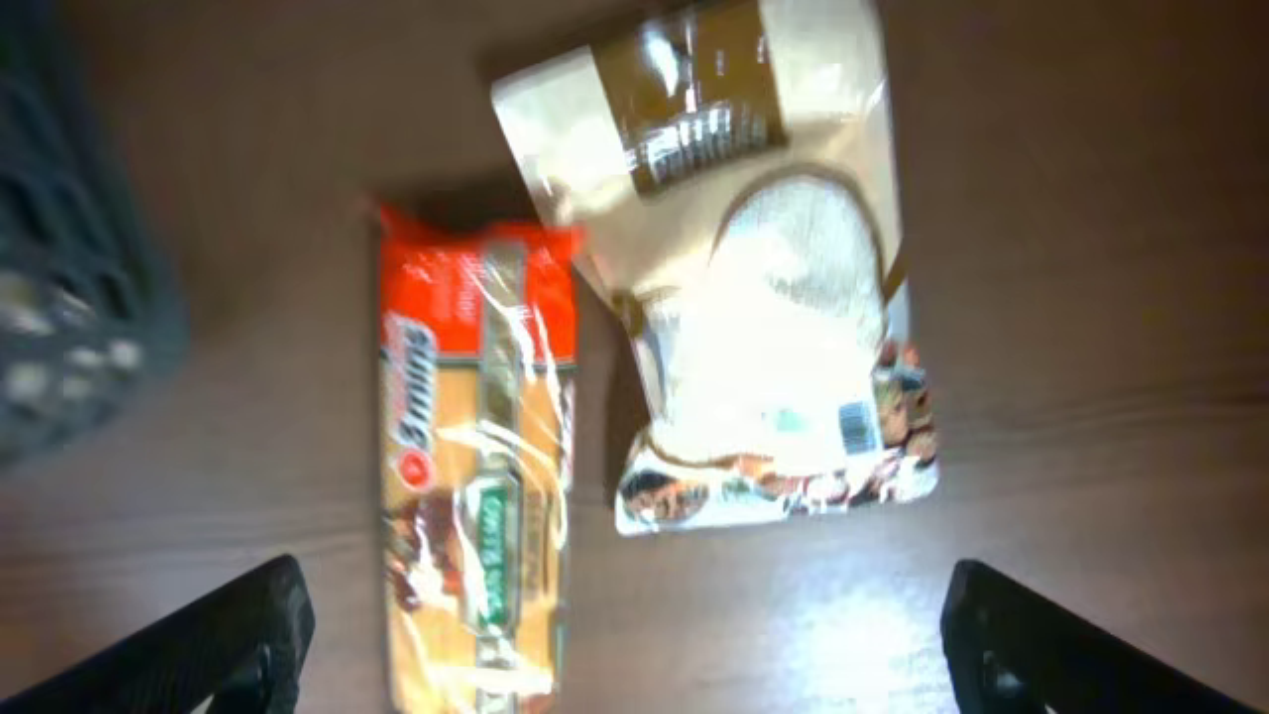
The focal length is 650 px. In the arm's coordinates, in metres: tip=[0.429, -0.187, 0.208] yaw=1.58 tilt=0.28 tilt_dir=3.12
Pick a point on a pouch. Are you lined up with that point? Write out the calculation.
Pouch: pixel (774, 298)
Where the gripper would land: (627, 362)
Offset right in the image ≈ 0.063 m
Offset up in the image ≈ 0.033 m
Image right, in the arm's axes = (cos(yaw), sin(yaw)) = (cos(1.58), sin(1.58)) = (-0.009, 1.000)
Image up, in the arm's axes = (-sin(yaw), cos(yaw)) = (-1.000, -0.009)
Move = offset right * image right + offset up * image up = 0.063 * (-0.009, 1.000) + 0.033 * (-1.000, -0.009) = (-0.034, 0.063) m
New position = tip + move = (0.429, -0.187) + (-0.034, 0.063) = (0.395, -0.124) m
Length of the move = sqrt((-0.034)^2 + 0.063^2) = 0.072 m
Lined up (within 0.02 m)? 0.072 >= 0.02, so no
